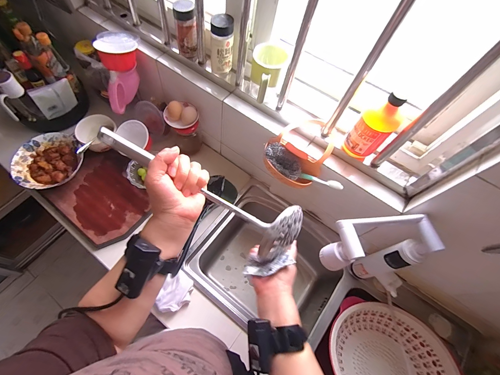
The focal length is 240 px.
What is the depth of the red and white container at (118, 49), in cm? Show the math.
Edge pixels: (92, 44), (138, 44)
Real size ≈ 13.6 cm
Apparent size = 138 − 92 = 46 px
Depth = focal length × real size ÷ apparent size = 240 × 13.6 ÷ 46 = 71.0 cm
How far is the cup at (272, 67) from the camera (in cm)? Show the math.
Edge pixels: (283, 47), (257, 101)
Real size ≈ 13.6 cm
Apparent size = √((283 − 257)² + (101 − 47)²) = 60 px
Depth = focal length × real size ÷ apparent size = 240 × 13.6 ÷ 60 = 54.4 cm
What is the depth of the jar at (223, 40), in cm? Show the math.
Edge pixels: (222, 13), (222, 74)
Real size ≈ 15.4 cm
Apparent size = 74 − 13 = 61 px
Depth = focal length × real size ÷ apparent size = 240 × 15.4 ÷ 61 = 60.6 cm
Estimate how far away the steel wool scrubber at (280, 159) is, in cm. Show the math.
Edge pixels: (266, 146), (300, 175)
Real size ≈ 11.2 cm
Apparent size = √((300 − 266)² + (175 − 146)²) = 45 px
Depth = focal length × real size ÷ apparent size = 240 × 11.2 ÷ 45 = 59.7 cm
